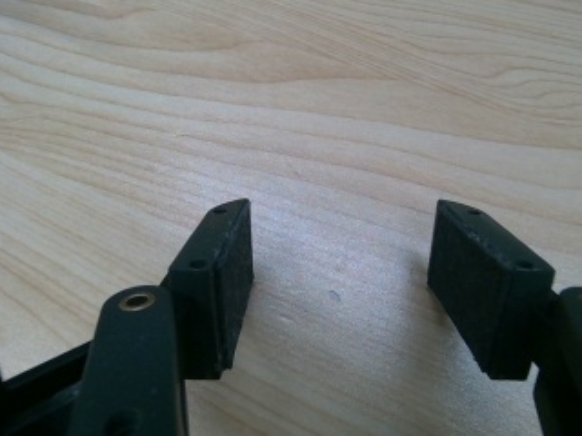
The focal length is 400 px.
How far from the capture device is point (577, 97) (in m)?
0.141

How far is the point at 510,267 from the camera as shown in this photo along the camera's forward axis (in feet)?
0.216

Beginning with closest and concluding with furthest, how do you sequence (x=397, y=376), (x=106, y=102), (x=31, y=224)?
(x=397, y=376)
(x=31, y=224)
(x=106, y=102)

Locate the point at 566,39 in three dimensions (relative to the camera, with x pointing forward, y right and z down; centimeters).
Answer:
(15.6, 11.4, -7.4)

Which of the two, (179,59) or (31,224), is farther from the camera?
(179,59)

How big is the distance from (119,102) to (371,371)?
0.416 feet

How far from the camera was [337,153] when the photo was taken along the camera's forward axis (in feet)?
0.438

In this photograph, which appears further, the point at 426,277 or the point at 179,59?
the point at 179,59

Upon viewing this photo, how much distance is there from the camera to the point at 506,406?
94 mm

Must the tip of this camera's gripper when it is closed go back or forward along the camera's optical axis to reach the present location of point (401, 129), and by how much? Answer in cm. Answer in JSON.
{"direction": "forward", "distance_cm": 2.5}

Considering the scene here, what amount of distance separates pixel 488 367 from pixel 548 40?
14.8 cm

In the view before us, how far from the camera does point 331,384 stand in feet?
0.325

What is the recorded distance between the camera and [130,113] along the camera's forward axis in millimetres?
146

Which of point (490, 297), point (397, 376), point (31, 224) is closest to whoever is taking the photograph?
point (490, 297)

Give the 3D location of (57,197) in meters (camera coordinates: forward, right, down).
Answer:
(0.130, -0.074, -0.007)

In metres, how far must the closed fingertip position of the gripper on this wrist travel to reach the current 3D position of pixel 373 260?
0.012

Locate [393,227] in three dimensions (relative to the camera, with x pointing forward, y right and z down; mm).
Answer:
(119, 31, 3)

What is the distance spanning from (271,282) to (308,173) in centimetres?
3.9

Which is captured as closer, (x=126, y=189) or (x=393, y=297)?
(x=393, y=297)

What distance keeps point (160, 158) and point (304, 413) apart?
0.299ft

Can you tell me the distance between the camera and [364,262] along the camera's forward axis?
0.375 ft

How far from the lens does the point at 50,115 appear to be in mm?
147

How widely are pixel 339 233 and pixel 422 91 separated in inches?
2.67

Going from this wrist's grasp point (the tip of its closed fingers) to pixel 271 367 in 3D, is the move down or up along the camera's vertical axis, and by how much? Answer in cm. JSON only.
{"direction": "down", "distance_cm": 3.2}

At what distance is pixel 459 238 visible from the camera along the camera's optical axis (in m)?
0.082

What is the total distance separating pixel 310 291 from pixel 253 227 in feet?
0.087

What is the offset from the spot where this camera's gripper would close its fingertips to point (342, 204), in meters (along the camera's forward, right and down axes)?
(0.012, 0.002, -0.011)
